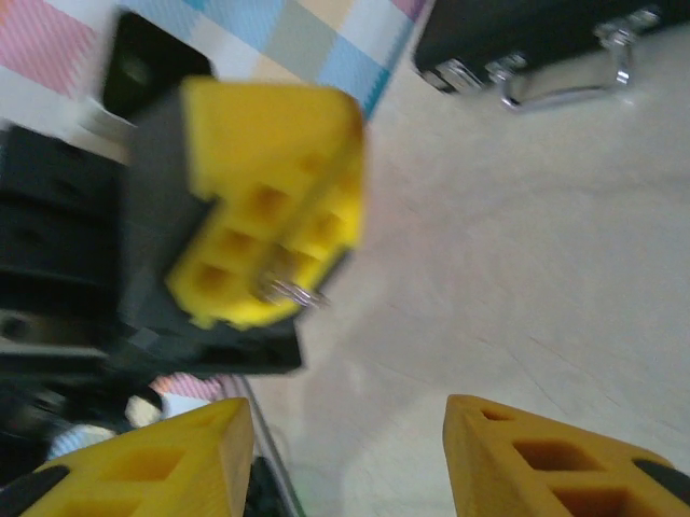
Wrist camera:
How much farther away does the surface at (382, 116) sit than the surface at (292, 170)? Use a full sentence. Along the optical axis, the surface at (382, 116) is offset behind the surface at (292, 170) by 0.480 m.
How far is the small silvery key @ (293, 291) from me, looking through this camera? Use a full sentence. Looking through the camera, the small silvery key @ (293, 291) is about 0.115 m away.
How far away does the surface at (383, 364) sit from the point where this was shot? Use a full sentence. The distance from the camera to the surface at (383, 364) is 0.385 m.
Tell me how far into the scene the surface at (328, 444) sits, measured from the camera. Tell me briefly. The depth of the surface at (328, 444) is 0.409 m.
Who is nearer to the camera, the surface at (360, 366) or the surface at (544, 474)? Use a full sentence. From the camera's viewpoint, the closer of the surface at (360, 366) and the surface at (544, 474) is the surface at (544, 474).
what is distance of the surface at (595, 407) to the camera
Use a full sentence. By my estimate, the surface at (595, 407) is 0.229 m from the camera.
